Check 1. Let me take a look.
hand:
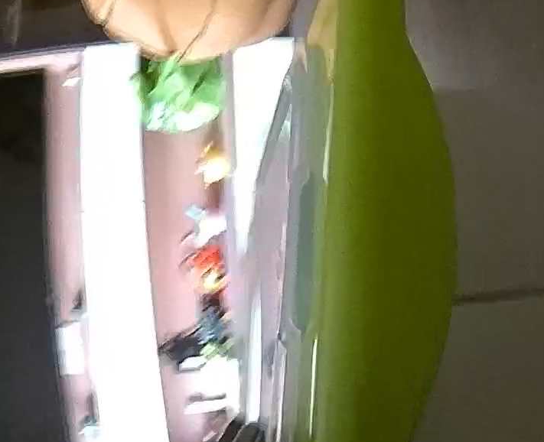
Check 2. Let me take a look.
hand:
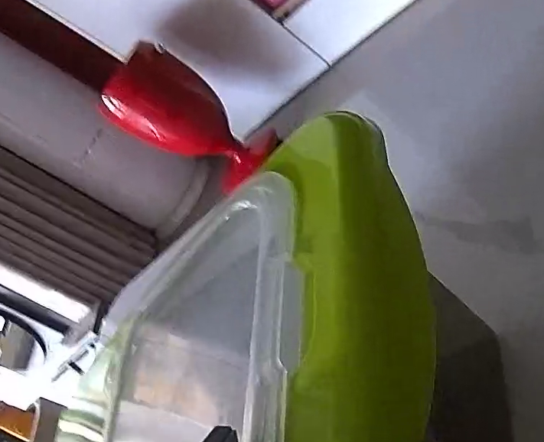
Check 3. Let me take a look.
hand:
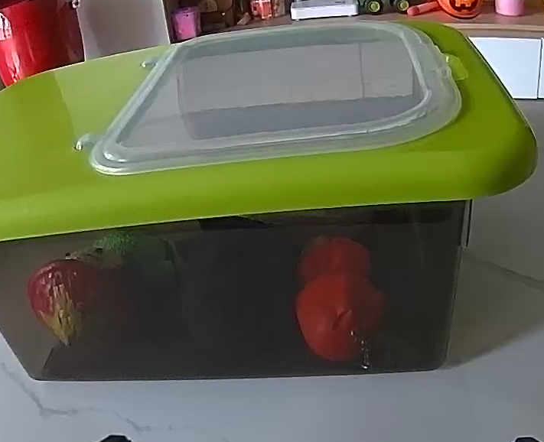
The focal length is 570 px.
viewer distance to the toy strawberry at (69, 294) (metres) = 0.3
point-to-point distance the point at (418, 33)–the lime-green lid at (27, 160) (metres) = 0.3
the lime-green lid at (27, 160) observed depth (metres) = 0.3
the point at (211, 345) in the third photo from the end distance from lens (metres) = 2.2
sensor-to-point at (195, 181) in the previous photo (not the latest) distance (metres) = 2.2
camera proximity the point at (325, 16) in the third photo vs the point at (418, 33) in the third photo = point at (418, 33) in the third photo
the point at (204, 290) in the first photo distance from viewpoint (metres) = 2.3
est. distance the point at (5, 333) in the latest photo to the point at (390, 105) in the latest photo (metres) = 0.3
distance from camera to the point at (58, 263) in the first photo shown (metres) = 2.1
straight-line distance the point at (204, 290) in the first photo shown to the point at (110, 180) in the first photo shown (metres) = 0.6
